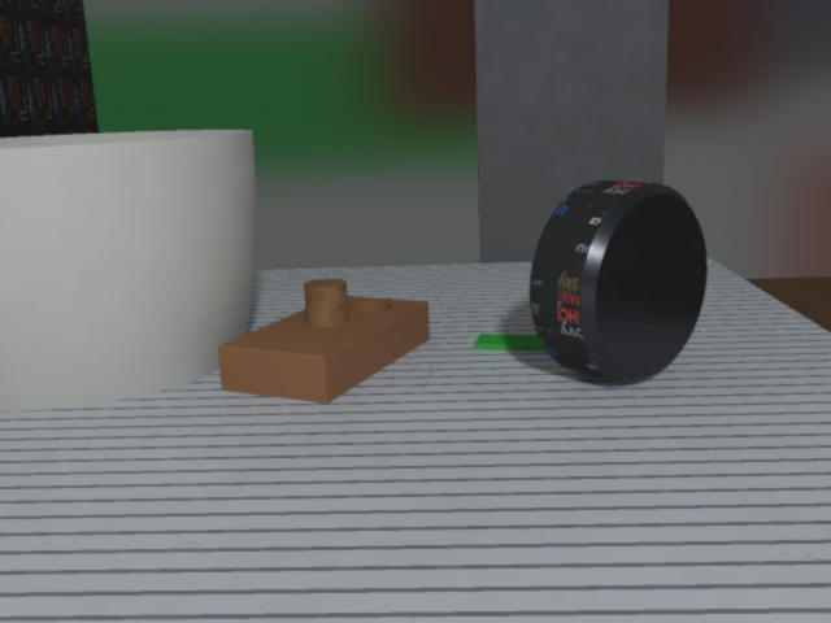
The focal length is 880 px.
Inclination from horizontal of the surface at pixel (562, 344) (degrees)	61
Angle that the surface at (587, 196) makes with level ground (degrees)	25
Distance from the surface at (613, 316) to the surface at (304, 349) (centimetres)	12.9
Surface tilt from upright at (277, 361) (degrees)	0
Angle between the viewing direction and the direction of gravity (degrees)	76
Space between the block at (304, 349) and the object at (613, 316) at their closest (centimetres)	7.4
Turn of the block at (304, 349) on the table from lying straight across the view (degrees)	65
